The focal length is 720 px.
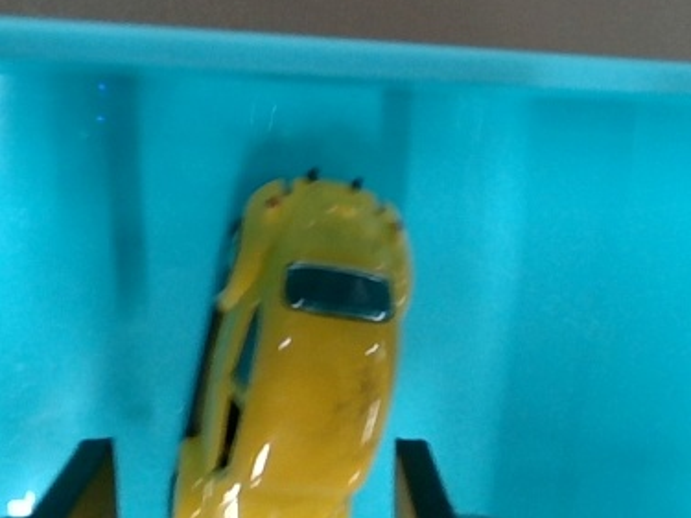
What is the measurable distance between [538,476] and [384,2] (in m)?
0.154

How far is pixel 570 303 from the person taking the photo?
21.6 centimetres

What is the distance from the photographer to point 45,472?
187mm

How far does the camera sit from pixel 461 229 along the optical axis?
19.6cm

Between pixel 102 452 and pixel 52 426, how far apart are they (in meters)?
0.042

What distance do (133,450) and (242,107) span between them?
9.6 cm

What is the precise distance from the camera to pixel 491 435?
0.733ft

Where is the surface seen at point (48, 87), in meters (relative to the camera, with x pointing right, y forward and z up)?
(-0.068, 0.156, 0.039)

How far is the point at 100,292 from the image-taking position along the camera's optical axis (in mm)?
175

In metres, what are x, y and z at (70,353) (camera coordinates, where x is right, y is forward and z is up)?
(-0.069, 0.178, -0.024)

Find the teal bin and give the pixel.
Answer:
[625,306]

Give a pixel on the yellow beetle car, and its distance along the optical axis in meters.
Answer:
(297, 380), 0.160 meters

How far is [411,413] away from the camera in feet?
0.691

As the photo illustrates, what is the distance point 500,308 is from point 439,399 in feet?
0.103

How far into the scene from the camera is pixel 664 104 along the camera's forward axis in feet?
0.675

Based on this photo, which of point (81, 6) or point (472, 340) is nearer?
point (81, 6)

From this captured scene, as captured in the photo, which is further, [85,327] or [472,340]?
[472,340]

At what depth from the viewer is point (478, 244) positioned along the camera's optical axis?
0.654 ft

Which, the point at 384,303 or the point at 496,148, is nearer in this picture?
the point at 384,303
